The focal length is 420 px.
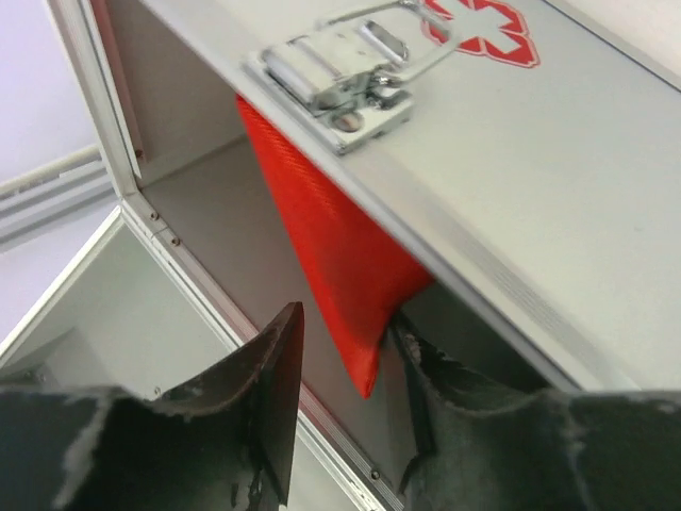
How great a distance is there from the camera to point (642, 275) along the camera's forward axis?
8.0 centimetres

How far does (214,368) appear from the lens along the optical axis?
0.285 feet

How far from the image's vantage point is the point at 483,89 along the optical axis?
9.9 centimetres

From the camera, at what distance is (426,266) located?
74 millimetres

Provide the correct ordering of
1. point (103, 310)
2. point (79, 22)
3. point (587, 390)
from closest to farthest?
point (587, 390) < point (79, 22) < point (103, 310)

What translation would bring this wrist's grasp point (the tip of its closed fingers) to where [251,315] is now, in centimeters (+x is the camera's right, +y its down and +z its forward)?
(-4.8, 1.3, 6.9)

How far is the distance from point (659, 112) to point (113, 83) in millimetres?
199

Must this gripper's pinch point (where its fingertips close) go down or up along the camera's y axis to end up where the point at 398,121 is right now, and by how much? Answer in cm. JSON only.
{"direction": "up", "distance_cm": 4.6}

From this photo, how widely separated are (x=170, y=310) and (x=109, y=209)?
0.705 feet

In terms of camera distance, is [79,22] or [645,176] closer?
[645,176]

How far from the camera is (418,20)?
0.104 m

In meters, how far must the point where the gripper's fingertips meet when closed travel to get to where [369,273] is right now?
0.038

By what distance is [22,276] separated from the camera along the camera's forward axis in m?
0.367

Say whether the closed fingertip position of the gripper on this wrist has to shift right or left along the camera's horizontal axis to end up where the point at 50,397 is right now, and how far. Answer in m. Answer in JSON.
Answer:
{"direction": "left", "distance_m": 0.022}

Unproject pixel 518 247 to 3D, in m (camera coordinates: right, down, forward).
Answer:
(0.031, -0.001, 0.076)

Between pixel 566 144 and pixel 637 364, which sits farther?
pixel 566 144

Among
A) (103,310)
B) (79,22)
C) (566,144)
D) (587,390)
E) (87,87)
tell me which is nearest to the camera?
(587,390)

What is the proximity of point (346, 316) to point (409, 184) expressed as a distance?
65mm

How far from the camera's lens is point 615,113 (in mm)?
109

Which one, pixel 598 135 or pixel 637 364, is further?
pixel 598 135

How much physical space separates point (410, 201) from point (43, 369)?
32.1 centimetres

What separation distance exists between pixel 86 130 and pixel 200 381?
41.9 centimetres

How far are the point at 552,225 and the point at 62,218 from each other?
453 millimetres

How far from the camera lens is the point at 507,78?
105 millimetres

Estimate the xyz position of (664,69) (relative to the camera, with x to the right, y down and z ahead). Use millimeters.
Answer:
(96, -56, 125)

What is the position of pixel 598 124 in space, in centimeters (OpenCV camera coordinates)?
(6.4, -3.3, 10.4)

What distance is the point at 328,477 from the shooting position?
229 millimetres
